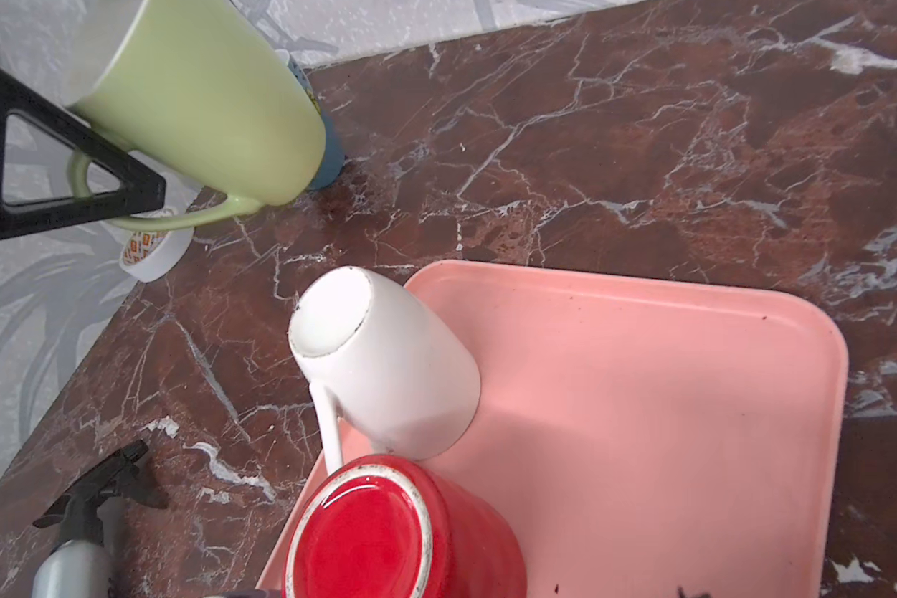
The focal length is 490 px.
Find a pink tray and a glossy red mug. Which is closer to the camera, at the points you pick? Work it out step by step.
Pink tray: pixel (649, 442), depth ≈ 25.1 cm
Glossy red mug: pixel (406, 577), depth ≈ 18.3 cm
Depths: 18.3 < 25.1
Closer to the camera: glossy red mug
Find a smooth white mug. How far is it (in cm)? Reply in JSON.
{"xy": [386, 365], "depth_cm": 24.3}
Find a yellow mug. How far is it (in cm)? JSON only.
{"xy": [176, 81], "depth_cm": 20.8}
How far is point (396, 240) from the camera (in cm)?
42.0
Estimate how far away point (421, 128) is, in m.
0.484
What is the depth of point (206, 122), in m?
0.223
